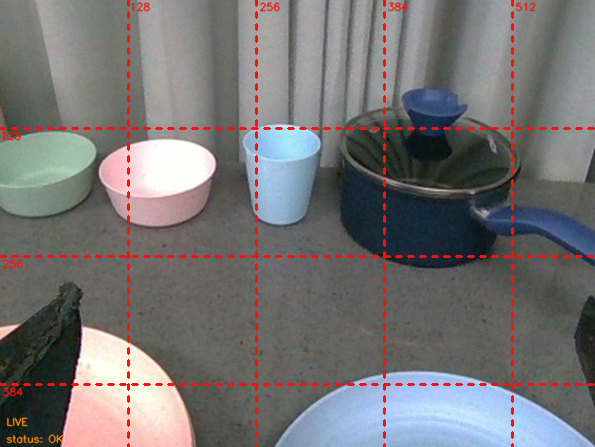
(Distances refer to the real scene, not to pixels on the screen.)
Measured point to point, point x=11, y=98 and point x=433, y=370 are 58.0 centimeters apart.
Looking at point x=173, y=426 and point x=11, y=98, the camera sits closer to point x=173, y=426.
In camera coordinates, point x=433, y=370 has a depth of 45.8 centimeters.
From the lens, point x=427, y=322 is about 49.5 centimeters away.
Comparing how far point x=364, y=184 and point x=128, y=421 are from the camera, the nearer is point x=128, y=421.
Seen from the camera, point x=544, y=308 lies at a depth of 51.4 centimeters.
